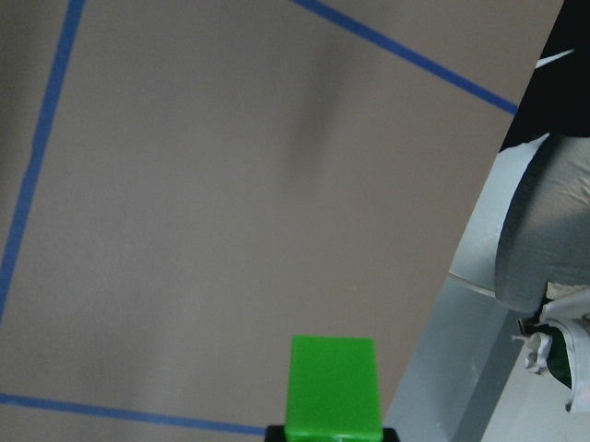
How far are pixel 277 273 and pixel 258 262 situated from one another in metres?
0.02

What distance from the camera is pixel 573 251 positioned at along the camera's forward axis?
1.05 meters

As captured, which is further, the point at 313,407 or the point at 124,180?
the point at 124,180

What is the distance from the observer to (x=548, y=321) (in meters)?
1.00

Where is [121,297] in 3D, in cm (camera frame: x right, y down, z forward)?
(-15.2, 6.8, 37.2)

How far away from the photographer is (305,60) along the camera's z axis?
0.37 meters

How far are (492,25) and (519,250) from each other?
73.3cm

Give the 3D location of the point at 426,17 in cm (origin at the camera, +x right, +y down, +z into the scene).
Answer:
(11.8, -18.4, 38.6)

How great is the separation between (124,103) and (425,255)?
322mm

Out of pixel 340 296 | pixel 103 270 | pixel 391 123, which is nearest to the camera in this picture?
pixel 103 270

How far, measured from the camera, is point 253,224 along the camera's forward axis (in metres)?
0.39

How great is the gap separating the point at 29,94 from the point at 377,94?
0.28 m

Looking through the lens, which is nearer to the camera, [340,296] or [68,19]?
[68,19]

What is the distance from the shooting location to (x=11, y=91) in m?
0.31

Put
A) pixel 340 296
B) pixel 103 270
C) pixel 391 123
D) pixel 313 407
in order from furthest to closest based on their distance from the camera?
pixel 340 296 → pixel 391 123 → pixel 103 270 → pixel 313 407

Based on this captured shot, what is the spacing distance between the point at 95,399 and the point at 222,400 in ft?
0.38

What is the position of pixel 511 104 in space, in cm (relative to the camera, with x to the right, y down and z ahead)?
(21.9, -11.8, 43.5)

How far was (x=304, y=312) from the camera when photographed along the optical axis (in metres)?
0.43

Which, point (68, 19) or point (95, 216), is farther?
point (95, 216)

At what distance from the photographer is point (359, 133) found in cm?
39.7

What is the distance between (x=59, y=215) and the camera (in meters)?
0.34

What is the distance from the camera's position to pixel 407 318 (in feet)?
1.52

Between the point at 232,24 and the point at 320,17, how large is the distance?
2.94 inches
